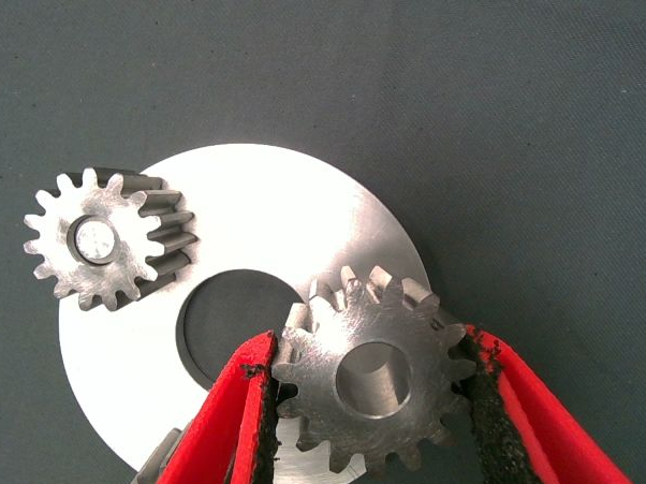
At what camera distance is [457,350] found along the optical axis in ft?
0.28

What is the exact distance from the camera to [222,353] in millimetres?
158

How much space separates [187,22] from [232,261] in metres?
0.09

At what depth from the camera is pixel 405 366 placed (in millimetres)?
83

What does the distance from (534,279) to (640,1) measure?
10.4 cm

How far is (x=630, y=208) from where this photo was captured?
0.484ft

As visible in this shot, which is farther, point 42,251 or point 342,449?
point 42,251

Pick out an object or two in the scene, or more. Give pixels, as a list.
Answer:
- small grey steel toothed gear [371, 371]

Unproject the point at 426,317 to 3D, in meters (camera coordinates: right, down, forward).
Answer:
(0.020, 0.015, 0.080)

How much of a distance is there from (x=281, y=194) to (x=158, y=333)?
0.07 meters

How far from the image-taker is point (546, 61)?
5.58 inches

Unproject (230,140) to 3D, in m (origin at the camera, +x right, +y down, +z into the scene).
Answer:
(-0.033, -0.037, 0.148)

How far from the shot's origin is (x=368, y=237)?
144mm

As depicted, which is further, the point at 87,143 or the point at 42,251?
the point at 87,143

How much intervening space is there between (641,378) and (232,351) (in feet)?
0.52

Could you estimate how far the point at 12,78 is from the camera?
150 mm

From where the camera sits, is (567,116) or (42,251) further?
(567,116)

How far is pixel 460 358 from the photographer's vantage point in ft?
0.27
